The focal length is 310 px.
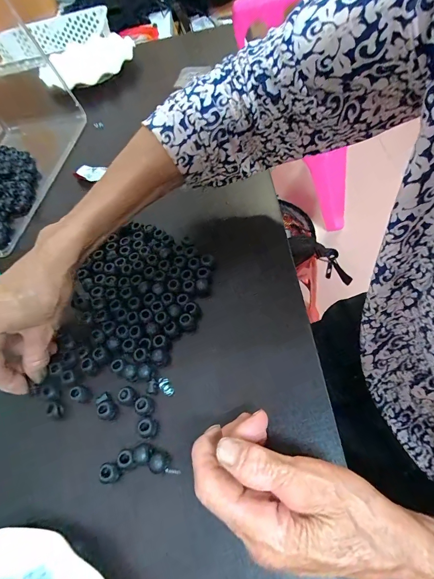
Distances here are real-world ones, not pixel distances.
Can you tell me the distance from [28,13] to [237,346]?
2.208m

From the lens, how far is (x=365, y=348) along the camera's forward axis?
13.49 inches

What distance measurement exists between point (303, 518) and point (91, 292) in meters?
0.272

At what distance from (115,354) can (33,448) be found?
10.8cm

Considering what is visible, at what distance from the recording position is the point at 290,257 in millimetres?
314

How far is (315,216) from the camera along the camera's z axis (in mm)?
1220

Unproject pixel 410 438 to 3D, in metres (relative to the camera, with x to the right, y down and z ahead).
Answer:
(0.211, 0.162, 0.333)

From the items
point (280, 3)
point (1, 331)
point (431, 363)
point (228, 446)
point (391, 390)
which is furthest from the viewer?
point (280, 3)

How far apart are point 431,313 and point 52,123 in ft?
1.978

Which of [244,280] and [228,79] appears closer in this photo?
[228,79]

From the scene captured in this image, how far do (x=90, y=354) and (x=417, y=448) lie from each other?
1.164 ft

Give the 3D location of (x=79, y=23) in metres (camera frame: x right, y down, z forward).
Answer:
(-0.367, -0.712, 0.818)

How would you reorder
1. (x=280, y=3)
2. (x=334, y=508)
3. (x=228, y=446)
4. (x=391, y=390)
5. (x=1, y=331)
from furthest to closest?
(x=280, y=3) > (x=391, y=390) > (x=1, y=331) > (x=228, y=446) > (x=334, y=508)

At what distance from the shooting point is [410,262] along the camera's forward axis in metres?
0.278

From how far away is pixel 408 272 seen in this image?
0.286m

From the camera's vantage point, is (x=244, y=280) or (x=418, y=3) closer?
(x=418, y=3)

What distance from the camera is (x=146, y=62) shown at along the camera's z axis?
58.6 cm

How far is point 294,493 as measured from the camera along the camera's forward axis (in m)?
0.165

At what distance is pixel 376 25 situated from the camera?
0.188m

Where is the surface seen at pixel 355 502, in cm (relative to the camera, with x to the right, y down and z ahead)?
(7.4, 11.4, 16.4)

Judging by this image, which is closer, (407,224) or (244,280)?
(407,224)

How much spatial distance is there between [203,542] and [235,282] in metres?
0.215

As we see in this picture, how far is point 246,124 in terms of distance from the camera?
0.931 ft
